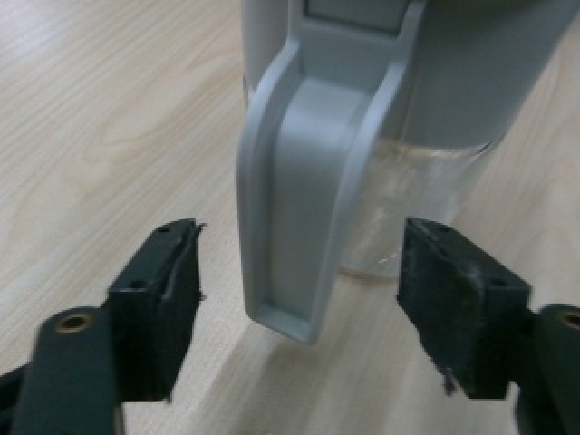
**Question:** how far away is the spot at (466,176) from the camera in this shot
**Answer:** Approx. 10.6 cm.

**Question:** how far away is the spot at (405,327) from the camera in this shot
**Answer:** Approx. 13.9 cm.

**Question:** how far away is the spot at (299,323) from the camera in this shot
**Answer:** Approx. 10.7 cm.

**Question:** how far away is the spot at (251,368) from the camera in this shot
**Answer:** Approx. 12.8 cm.

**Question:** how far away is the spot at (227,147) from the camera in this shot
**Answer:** Approx. 18.9 cm.

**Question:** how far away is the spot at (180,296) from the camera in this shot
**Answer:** Approx. 7.8 cm.

